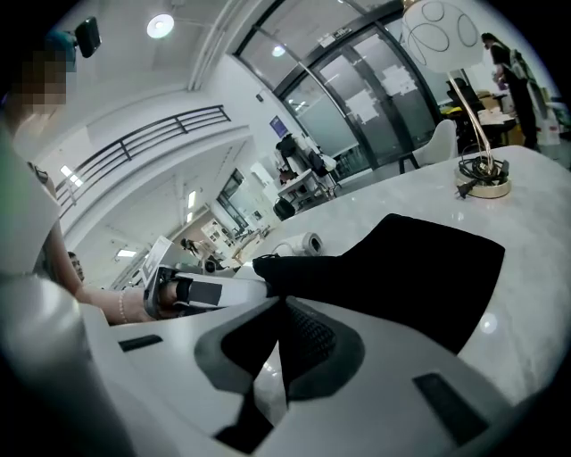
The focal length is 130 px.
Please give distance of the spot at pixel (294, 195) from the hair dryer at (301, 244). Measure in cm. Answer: Roughly 267 cm in a straight line.
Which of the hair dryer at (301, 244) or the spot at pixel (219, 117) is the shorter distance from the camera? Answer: The hair dryer at (301, 244) is nearer the lens.
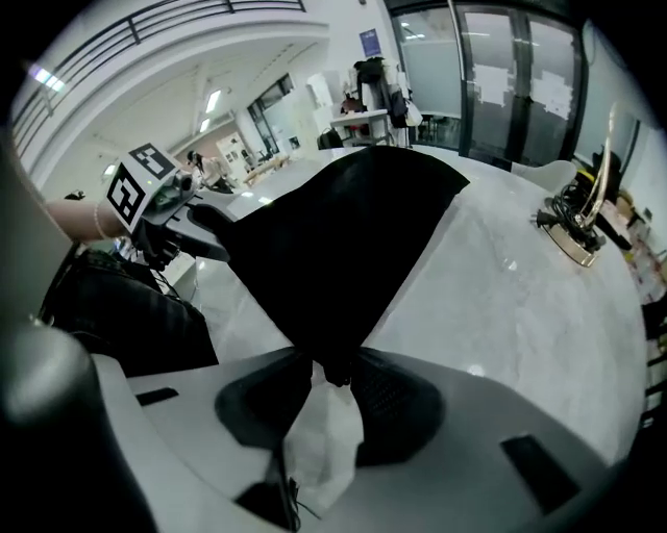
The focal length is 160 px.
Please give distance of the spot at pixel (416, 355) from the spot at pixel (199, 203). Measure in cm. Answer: Roughly 32 cm in a straight line.
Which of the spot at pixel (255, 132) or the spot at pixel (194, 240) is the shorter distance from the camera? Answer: The spot at pixel (194, 240) is nearer the lens.
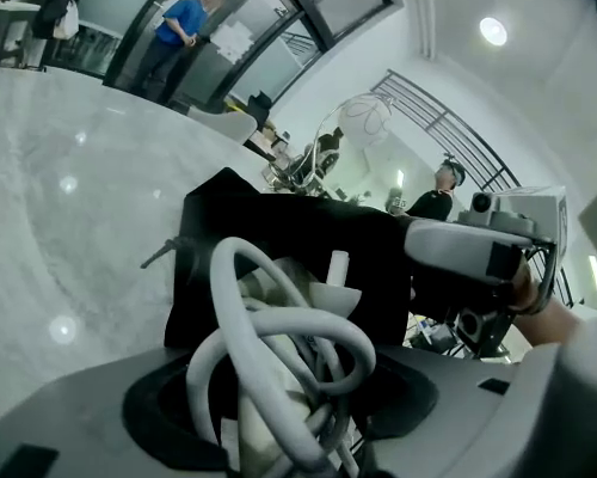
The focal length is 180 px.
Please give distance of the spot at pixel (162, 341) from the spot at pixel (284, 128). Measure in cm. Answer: Roughly 380 cm in a straight line.
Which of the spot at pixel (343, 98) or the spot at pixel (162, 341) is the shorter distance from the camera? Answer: The spot at pixel (162, 341) is nearer the lens.
